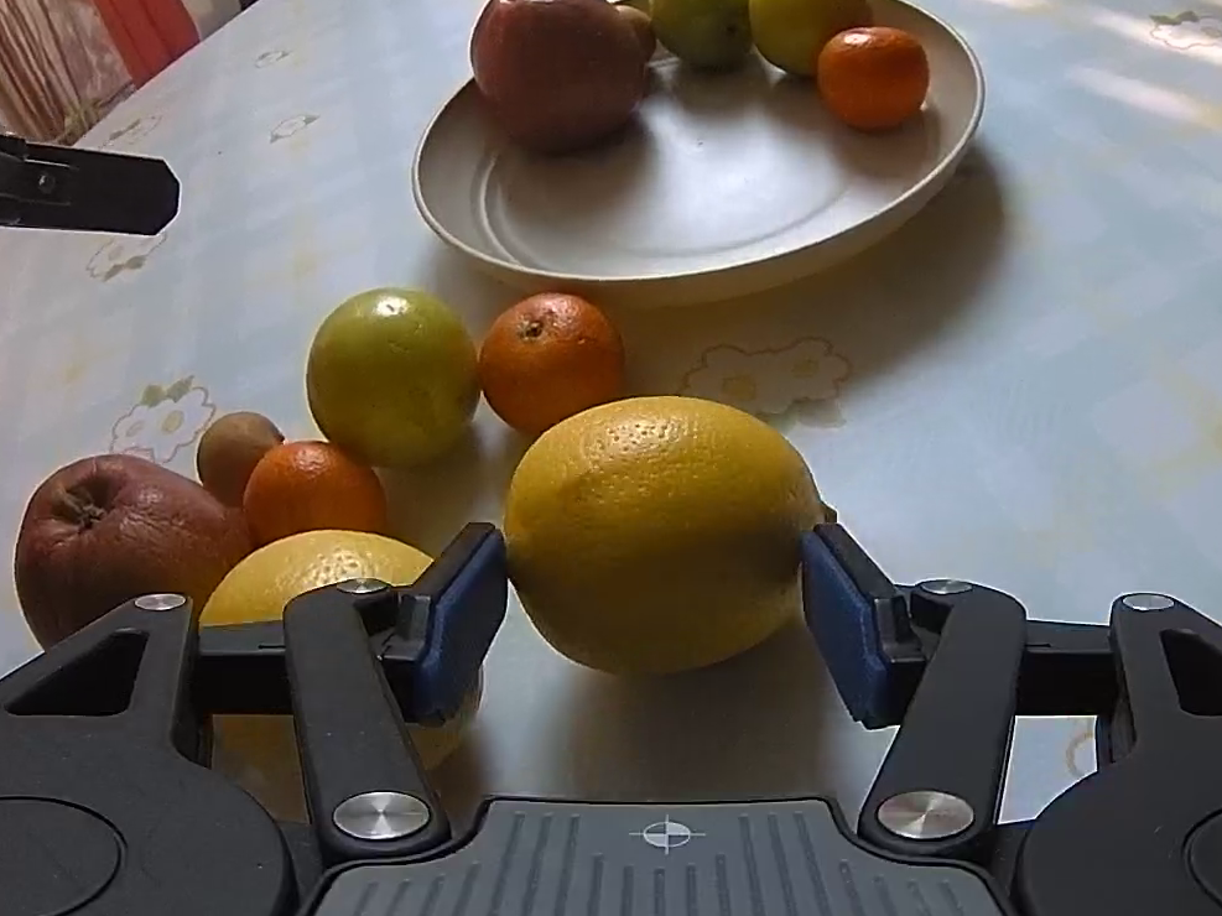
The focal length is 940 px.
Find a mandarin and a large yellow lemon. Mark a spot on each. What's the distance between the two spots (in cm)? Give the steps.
Mandarin: at (874, 74), depth ≈ 31.1 cm
Large yellow lemon: at (661, 525), depth ≈ 13.3 cm
Offset across the image ≈ 13.9 cm
Depth offset = 31.1 - 13.3 = 17.8 cm
Straight-line distance = √(offset across the image² + depth offset²) = √(13.9² + 17.8²) = 22.6 cm
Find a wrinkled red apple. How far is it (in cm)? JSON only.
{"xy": [125, 544], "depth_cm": 18.4}
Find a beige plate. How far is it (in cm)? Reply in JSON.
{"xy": [698, 208], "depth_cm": 31.8}
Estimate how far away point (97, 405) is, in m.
0.312
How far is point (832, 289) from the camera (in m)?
0.274
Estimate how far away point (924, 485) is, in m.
0.215
